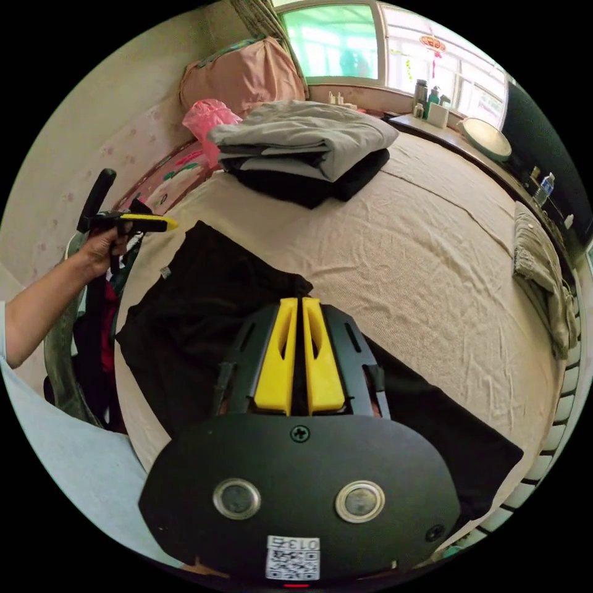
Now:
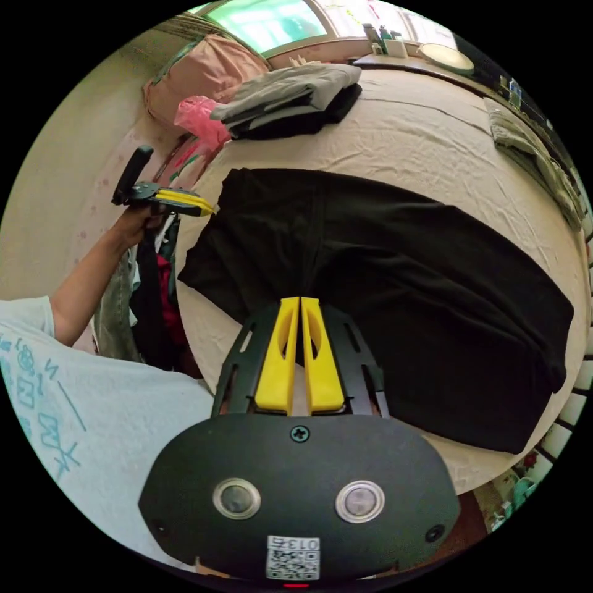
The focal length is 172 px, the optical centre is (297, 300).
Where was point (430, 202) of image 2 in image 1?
[410, 378]
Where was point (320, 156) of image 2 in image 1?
[303, 252]
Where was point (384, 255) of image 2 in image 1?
hidden
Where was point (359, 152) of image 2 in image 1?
[354, 265]
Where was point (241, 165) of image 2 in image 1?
[212, 219]
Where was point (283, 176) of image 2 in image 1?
[247, 268]
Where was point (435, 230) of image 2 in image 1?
[398, 417]
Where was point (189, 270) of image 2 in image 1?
[126, 339]
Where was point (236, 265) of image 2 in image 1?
[168, 371]
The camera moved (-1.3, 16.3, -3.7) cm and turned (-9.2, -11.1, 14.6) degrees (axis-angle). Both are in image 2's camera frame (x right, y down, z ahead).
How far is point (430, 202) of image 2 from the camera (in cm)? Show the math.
Match in image 1: (410, 378)
Lens distortion: too large to triangulate
Depth ≈ 17.5 cm
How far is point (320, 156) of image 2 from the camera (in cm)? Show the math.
Match in image 1: (303, 252)
Lens distortion: too large to triangulate
Depth ≈ 26.0 cm
